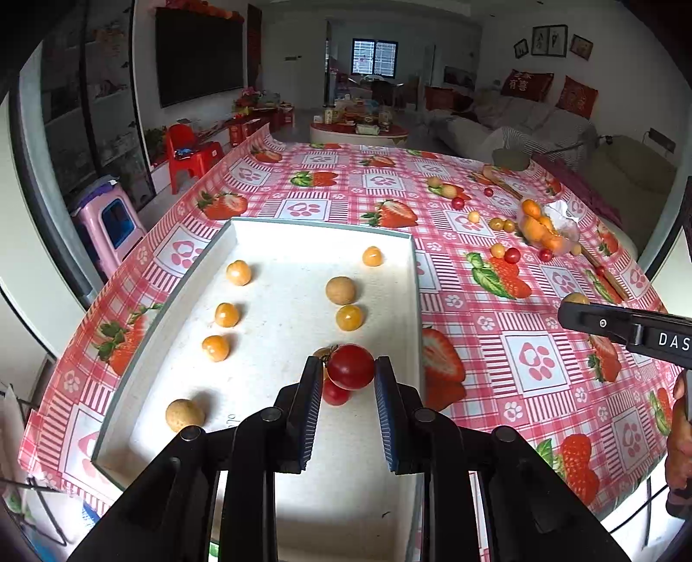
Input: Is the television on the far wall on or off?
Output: Turned off
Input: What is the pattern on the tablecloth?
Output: It has a red, pink and white checked pattern with strawberries and paw prints.
Input: Would you say the red cherry tomato located at [350, 366] or pixel [355, 492] is farther from the camera?
Output: pixel [355, 492]
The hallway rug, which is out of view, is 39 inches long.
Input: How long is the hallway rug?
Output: The hallway rug is 39 inches long.
Input: How far is the white tray located at [252, 389] from me, looking through this camera?
Output: 17.9 cm
Input: From this vantage point, how far off is pixel [488, 103]?
Output: 232.7 cm
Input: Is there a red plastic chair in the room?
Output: Yes, a small red plastic chair stands to the left, beyond the table.
Input: Estimate, in the real 3D scene, the distance from the white tray located at [252, 389] to the red cherry tomato located at [350, 366].
Output: 10.3 cm
